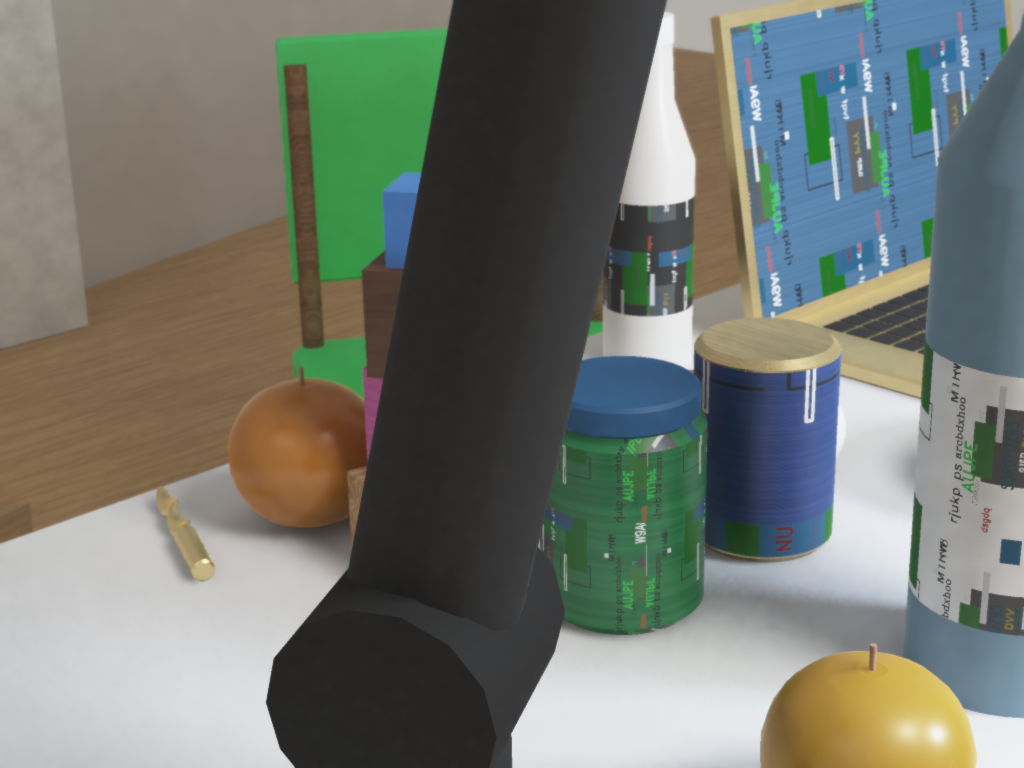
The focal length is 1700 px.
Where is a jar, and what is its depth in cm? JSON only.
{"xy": [630, 497], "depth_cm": 77.1}
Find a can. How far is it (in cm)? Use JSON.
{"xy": [769, 436], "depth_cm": 84.1}
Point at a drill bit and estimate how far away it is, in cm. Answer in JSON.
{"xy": [185, 537], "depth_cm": 88.5}
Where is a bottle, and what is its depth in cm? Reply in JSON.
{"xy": [653, 230], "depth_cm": 109.5}
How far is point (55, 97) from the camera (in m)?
3.52
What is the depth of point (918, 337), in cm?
114.7
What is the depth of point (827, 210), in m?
1.20
